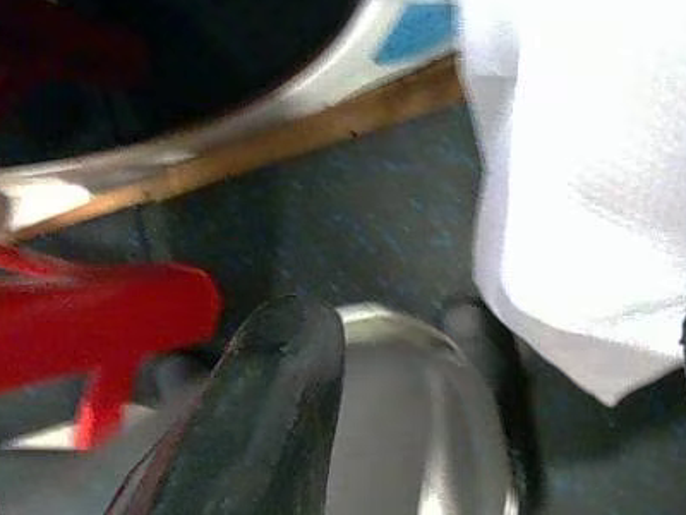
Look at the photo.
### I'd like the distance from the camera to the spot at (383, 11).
In this image, the depth of the spot at (383, 11) is roughly 51.0 centimetres.

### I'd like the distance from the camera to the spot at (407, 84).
In this image, the depth of the spot at (407, 84) is roughly 62.6 centimetres.

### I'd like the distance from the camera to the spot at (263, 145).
In this image, the depth of the spot at (263, 145) is roughly 68.7 centimetres.

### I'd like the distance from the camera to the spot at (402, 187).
In this image, the depth of the spot at (402, 187) is roughly 62.2 centimetres.

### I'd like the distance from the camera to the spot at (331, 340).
In this image, the depth of the spot at (331, 340) is roughly 8.8 centimetres.

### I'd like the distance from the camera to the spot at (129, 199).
In this image, the depth of the spot at (129, 199) is roughly 73.7 centimetres.

